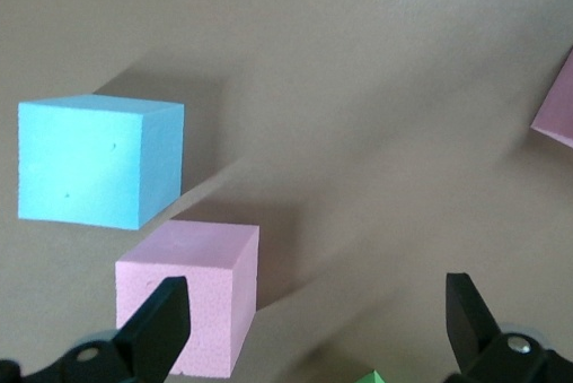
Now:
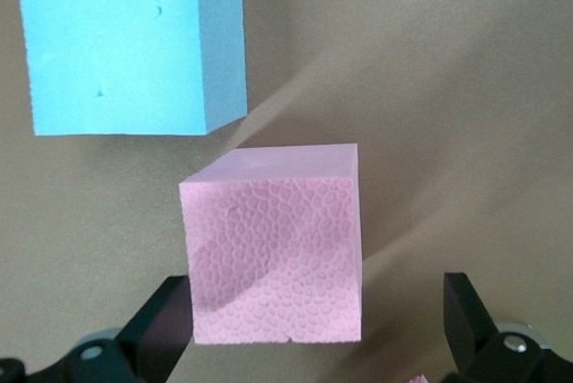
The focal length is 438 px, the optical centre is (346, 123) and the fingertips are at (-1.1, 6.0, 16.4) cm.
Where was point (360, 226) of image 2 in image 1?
[255, 286]
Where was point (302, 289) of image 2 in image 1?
[192, 340]
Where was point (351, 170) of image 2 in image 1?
[236, 260]
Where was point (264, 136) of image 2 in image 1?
[191, 213]
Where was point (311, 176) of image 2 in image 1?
[205, 266]
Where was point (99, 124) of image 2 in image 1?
[65, 215]
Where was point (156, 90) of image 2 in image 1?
[106, 197]
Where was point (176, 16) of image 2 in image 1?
[125, 151]
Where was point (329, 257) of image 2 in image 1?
[212, 320]
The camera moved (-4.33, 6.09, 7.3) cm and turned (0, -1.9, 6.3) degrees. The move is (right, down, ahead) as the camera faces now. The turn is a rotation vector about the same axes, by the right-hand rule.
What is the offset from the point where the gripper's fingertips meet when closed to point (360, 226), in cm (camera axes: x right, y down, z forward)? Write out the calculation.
Same point in image 1: (255, 286)
Lens distortion: small
With the camera's turn undone = (255, 286) rotated by (0, 1.9, -6.3) degrees = (288, 293)
Parallax in x = 288 - 360 = -72 px
Pixels from centre = 288 - 346 = -58 px
Depth = (focal length · move right - pixels from centre · move ahead) / parallax = (438 · (-4.33) - (-58) · 7.3) / (-72) = (-1896.54 - (-423.4)) / (-72) = -1473.14 / (-72) = 20.5 cm
Right of the camera = (x - centre x) · depth / focal length = (360 - 346) · 20.5 / 438 = 0.7 cm
Down from the camera = (y - centre y) · depth / focal length = (226 - 123) · 20.5 / 438 = 4.8 cm
From the fingertips = (right, down, depth) - fingertips = (0.7, 4.8, 20.5) - (-1.1, 6.0, 16.4) = (1.8, -1.2, 4.1) cm
Between the fingers? no
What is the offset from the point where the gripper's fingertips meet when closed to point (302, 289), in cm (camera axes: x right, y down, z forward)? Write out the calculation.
Same point in image 1: (192, 340)
Lens distortion: small
With the camera's turn undone = (192, 340) rotated by (0, 1.9, -6.3) degrees = (232, 352)
Parallax in x = 232 - 302 = -70 px
Pixels from centre = 232 - 346 = -114 px
Depth = (focal length · move right - pixels from centre · move ahead) / parallax = (438 · (-4.33) - (-114) · 7.3) / (-70) = (-1896.54 - (-832.2)) / (-70) = -1064.34 / (-70) = 15.2 cm
Right of the camera = (x - centre x) · depth / focal length = (302 - 346) · 15.2 / 438 = -1.5 cm
Down from the camera = (y - centre y) · depth / focal length = (289 - 123) · 15.2 / 438 = 5.8 cm
From the fingertips = (right, down, depth) - fingertips = (-1.5, 5.8, 15.2) - (-1.1, 6.0, 16.4) = (-0.4, -0.2, -1.2) cm
Between the fingers? yes
